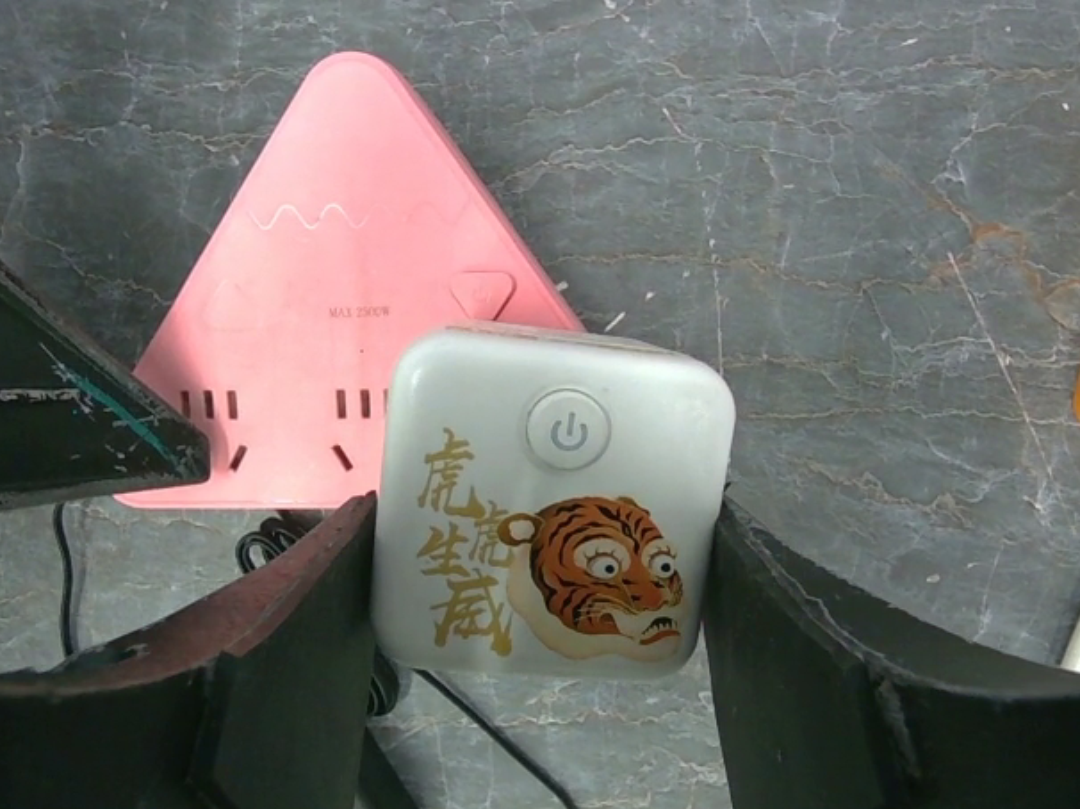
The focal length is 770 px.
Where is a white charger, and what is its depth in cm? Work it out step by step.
Position in the image: (558, 444)
Opposite edges: (380, 486), (713, 525)
Apparent size = √((713 − 380)² + (525 − 486)²) = 335 px
Real size ≈ 5.3 cm
Depth = focal length × real size ÷ apparent size = 770 × 5.3 ÷ 335 = 12.2 cm
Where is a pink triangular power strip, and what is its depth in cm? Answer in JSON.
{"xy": [364, 252], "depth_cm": 19.3}
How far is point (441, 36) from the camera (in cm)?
23.7
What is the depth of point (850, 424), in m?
0.230
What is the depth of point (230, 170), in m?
0.238
